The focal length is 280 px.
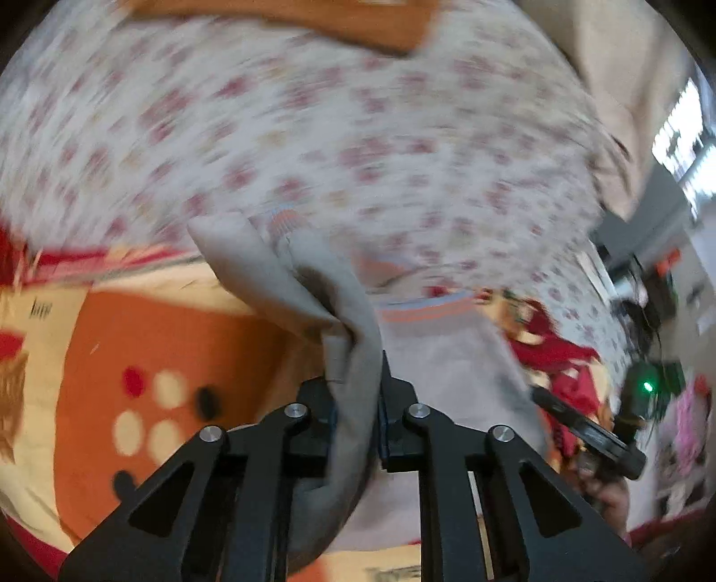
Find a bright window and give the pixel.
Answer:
[685, 134]

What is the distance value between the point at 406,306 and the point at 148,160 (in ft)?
1.16

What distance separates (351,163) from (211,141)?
16.7cm

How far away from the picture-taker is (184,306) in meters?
0.26

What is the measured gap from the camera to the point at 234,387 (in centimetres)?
23.1

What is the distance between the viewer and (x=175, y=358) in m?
0.22

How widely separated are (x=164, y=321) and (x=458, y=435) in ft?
0.95

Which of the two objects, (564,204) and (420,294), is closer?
(420,294)

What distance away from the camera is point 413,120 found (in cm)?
30.9

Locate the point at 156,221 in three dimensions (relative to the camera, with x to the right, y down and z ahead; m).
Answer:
(-0.228, -0.082, 0.252)

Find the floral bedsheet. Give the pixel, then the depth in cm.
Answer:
[358, 134], 29.6 cm

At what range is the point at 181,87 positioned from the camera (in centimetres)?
19.8

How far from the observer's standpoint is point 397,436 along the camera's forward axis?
2.94 inches

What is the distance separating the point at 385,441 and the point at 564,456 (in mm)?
465

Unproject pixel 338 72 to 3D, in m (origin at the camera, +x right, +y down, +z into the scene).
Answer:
(-0.019, -0.258, 0.247)

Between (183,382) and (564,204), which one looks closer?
(183,382)

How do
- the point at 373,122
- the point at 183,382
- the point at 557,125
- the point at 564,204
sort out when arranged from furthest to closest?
the point at 564,204
the point at 557,125
the point at 373,122
the point at 183,382

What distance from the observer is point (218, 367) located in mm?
237

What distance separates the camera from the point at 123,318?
21.9cm
